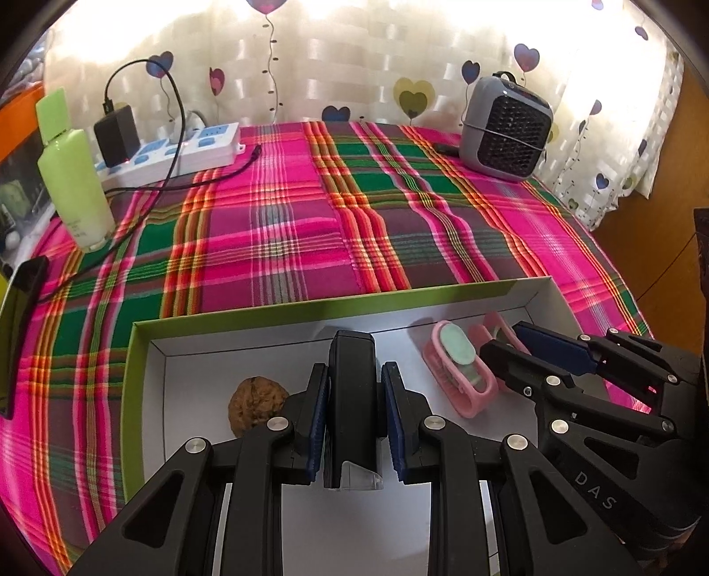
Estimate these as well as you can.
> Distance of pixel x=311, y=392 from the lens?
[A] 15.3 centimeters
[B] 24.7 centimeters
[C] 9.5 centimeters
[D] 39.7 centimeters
[C] 9.5 centimeters
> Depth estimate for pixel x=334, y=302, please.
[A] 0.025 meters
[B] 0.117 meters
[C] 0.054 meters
[B] 0.117 meters
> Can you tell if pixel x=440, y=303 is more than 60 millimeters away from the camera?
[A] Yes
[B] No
[A] Yes
